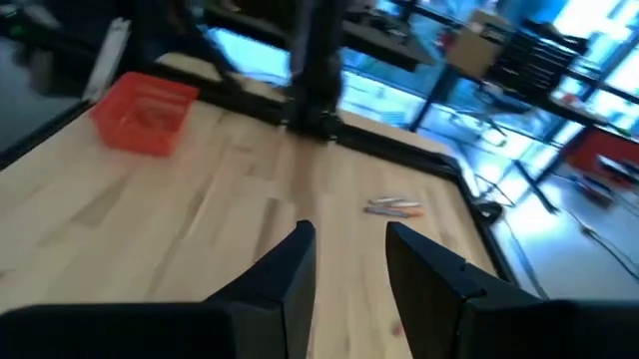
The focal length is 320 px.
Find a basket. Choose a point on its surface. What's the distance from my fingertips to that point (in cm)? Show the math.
Where the fingertips would meet: pixel (357, 234), depth ≈ 10.9 cm
Basket: pixel (138, 115), depth ≈ 54.0 cm
Ahead = object depth − fingertip depth = 54.0 − 10.9 = 43.1 cm
Right of the fingertips ≈ -32.6 cm
Down from the fingertips ≈ -12.6 cm
Straight-line distance = √(ahead² + right² + down²) = √(43.1² + (-32.6)² + (-12.6)²) = 55.5 cm
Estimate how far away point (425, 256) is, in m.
0.077
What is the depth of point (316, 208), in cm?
52.5
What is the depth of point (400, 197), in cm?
62.8
